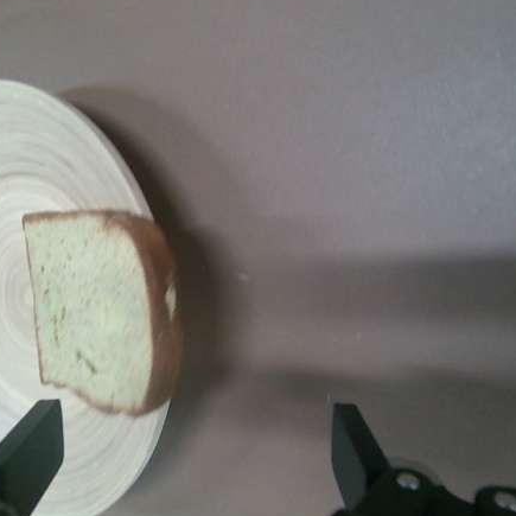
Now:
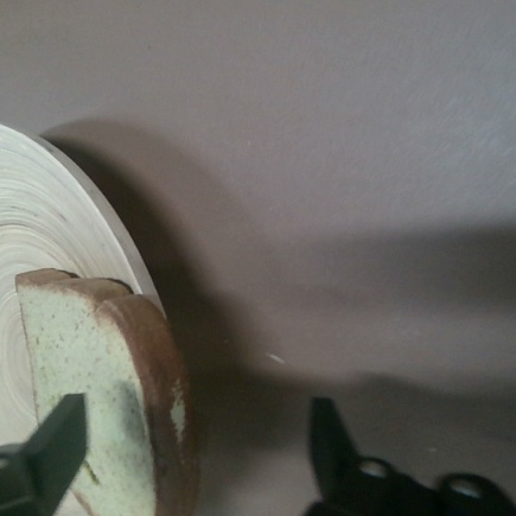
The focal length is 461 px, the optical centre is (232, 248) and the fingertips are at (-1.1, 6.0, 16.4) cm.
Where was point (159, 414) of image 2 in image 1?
[156, 296]
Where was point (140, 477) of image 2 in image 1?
[139, 349]
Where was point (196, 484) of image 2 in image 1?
[181, 355]
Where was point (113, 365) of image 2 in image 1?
[119, 265]
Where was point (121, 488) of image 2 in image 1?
[121, 365]
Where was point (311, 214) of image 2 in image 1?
[273, 160]
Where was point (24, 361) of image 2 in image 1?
[22, 295]
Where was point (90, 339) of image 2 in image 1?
[99, 250]
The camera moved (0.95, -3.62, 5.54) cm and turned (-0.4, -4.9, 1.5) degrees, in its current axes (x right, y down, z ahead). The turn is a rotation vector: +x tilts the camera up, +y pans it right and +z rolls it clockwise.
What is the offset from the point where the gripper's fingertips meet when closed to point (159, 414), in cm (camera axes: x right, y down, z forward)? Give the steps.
In image 1: (156, 296)
Lens distortion: small
With the camera's turn undone = (156, 296) rotated by (0.4, 4.9, -1.5) degrees = (197, 294)
Shift in y = 294 - 414 = -120 px
Pixels from centre = 294 - 248 = 46 px
Depth = (focal length * move down - pixels from centre * move ahead) / shift = (461 * (-3.62) - 46 * 5.54) / (-120) = (-1668.82 - 254.84) / (-120) = -1923.66 / (-120) = 16.0 cm
Right of the camera = (x - centre x) * depth / focal length = (159 - 232) * 16.0 / 461 = -2.5 cm
Down from the camera = (y - centre y) * depth / focal length = (414 - 248) * 16.0 / 461 = 5.8 cm
Offset = (right, down, depth) - fingertips = (-2.5, 5.8, 16.0) - (-1.1, 6.0, 16.4) = (-1.4, -0.2, -0.4) cm
Between the fingers? yes
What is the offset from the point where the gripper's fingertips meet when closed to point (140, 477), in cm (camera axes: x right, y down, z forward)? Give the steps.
In image 1: (139, 349)
Lens distortion: small
With the camera's turn undone = (139, 349) rotated by (0.4, 4.9, -1.5) degrees = (182, 346)
Shift in y = 346 - 477 = -131 px
Pixels from centre = 346 - 248 = 98 px
Depth = (focal length * move down - pixels from centre * move ahead) / shift = (461 * (-3.62) - 98 * 5.54) / (-131) = (-1668.82 - 542.92) / (-131) = -2211.74 / (-131) = 16.9 cm
Right of the camera = (x - centre x) * depth / focal length = (140 - 232) * 16.9 / 461 = -3.4 cm
Down from the camera = (y - centre y) * depth / focal length = (477 - 248) * 16.9 / 461 = 8.4 cm
Offset = (right, down, depth) - fingertips = (-3.4, 8.4, 16.9) - (-1.1, 6.0, 16.4) = (-2.3, 2.4, 0.5) cm
Between the fingers? no
